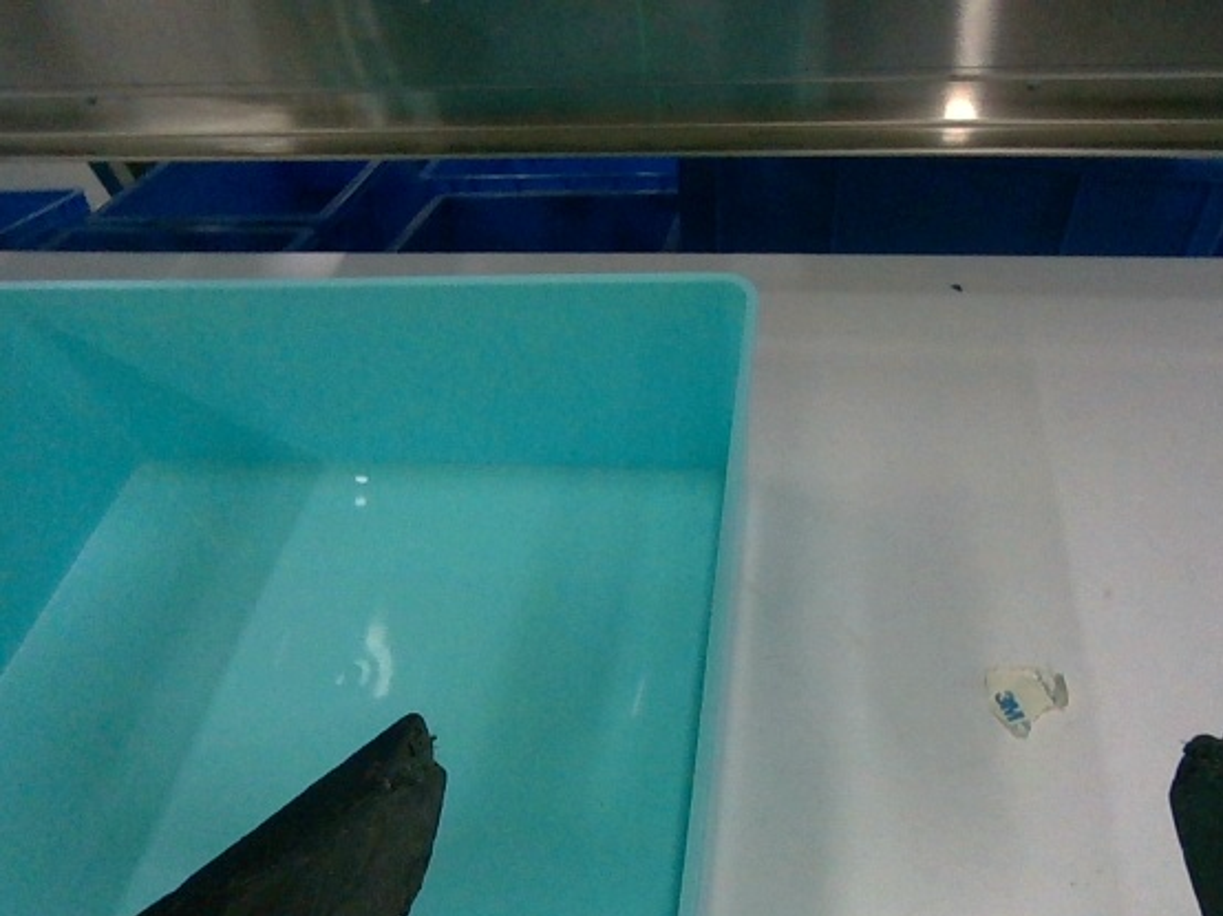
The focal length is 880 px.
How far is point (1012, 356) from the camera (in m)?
0.432
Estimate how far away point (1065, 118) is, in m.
0.403
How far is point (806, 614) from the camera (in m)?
0.346
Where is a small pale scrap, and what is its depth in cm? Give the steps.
Position in the image: (1023, 694)
Endpoints: (990, 701), (1067, 701)
Apparent size = 1067 − 990 = 77 px
Actual size ≈ 2.8 cm
Depth = focal length × actual size / apparent size = 880 × 2.8 / 77 = 32.0 cm
